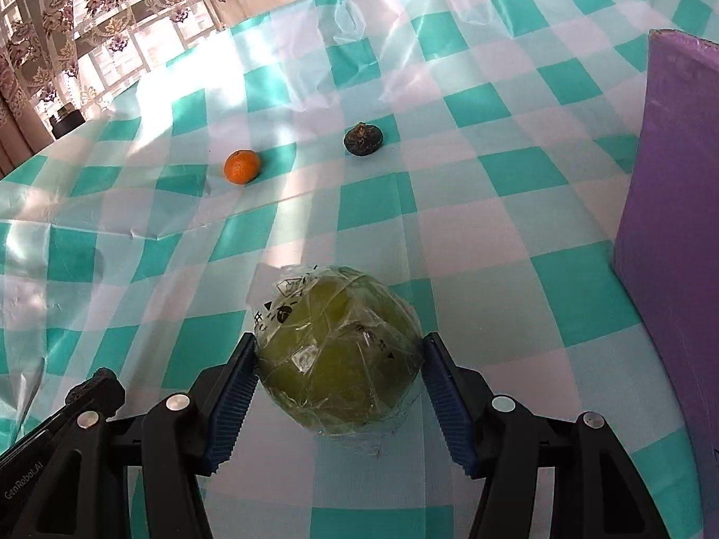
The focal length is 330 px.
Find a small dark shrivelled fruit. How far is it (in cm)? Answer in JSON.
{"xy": [362, 139], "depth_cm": 27.7}
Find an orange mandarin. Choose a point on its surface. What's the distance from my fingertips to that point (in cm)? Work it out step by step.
Where the fingertips would meet: pixel (343, 348), depth ≈ 12.9 cm
Orange mandarin: pixel (242, 167), depth ≈ 31.8 cm
Ahead = object depth - fingertip depth = 31.8 - 12.9 = 18.9 cm
Right of the fingertips ≈ -10.3 cm
Down from the fingertips ≈ -13.2 cm
Straight-line distance = √(ahead² + right² + down²) = √(18.9² + (-10.3)² + (-13.2)²) = 25.2 cm
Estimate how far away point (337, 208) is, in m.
0.241
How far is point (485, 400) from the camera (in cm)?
7.3
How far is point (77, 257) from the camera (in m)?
0.257
